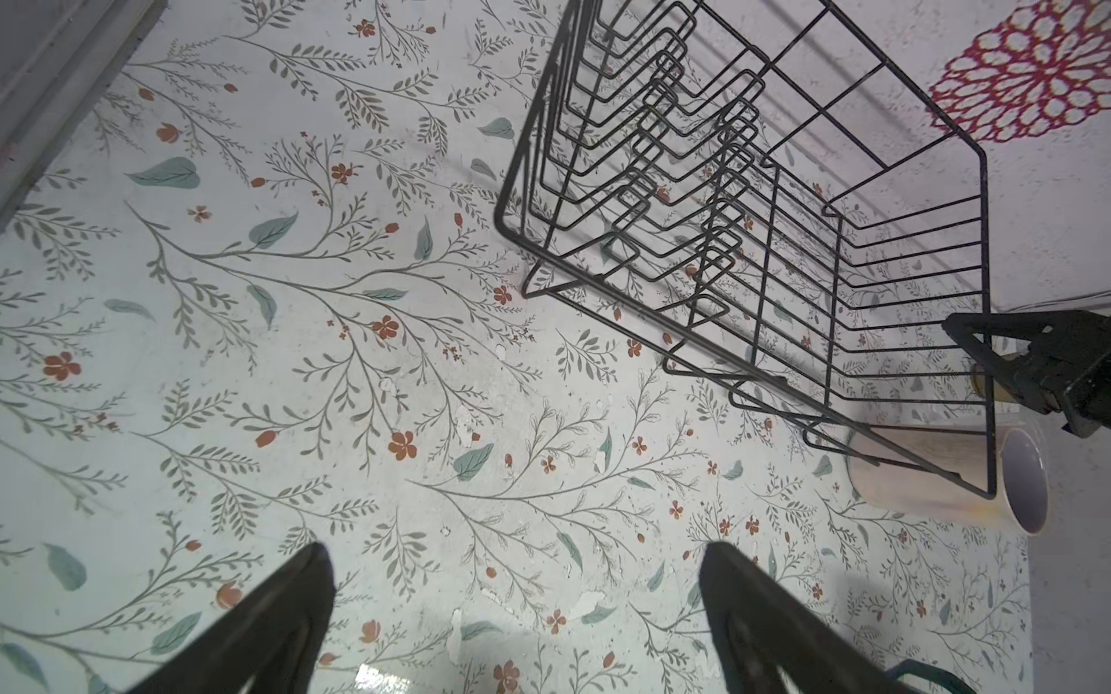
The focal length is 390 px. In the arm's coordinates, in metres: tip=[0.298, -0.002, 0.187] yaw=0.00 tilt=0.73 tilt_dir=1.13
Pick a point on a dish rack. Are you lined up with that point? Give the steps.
Dish rack: at (727, 200)
Where the gripper would land if lowered straight down: (422, 473)
Error right in the picture ~ 0.301 m
Error up in the picture ~ 0.242 m
Picture right, in the arm's axes = (cos(yaw), sin(yaw)) = (cos(0.00), sin(0.00)) = (1.000, 0.000)
Picture up, in the arm's axes = (-sin(yaw), cos(yaw)) = (0.000, 1.000)
Move = error right * picture right + error up * picture up = 0.301 * (1.000, 0.000) + 0.242 * (0.000, 1.000) = (0.301, 0.242) m
Target = tip + move = (0.298, -0.002) + (0.301, 0.242) = (0.599, 0.240) m
Distance to move = sqrt(0.301**2 + 0.242**2) = 0.386 m
Lined up (within 0.02 m)? 0.386 >= 0.02, so no
